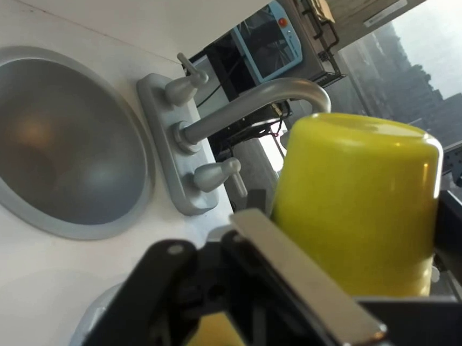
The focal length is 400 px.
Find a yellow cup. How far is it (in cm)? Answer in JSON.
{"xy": [358, 200], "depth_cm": 12.0}
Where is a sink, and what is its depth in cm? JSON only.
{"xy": [58, 147], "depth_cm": 31.3}
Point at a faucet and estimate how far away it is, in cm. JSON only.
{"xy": [237, 109], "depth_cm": 38.4}
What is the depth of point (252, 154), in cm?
284.9
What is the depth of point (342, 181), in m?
0.12
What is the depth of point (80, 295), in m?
0.26
